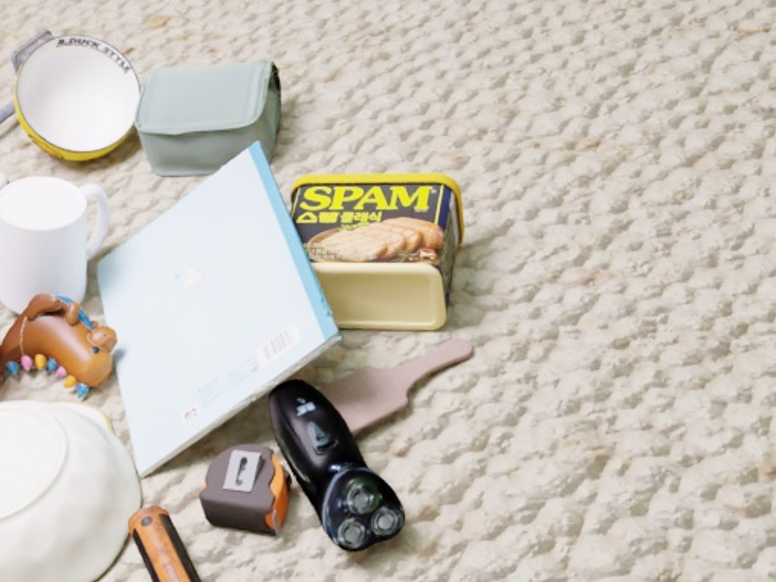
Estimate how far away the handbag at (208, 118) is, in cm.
128.0
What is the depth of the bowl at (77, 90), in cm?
132.2
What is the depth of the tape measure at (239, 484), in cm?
95.8
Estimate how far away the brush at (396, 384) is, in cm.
102.1
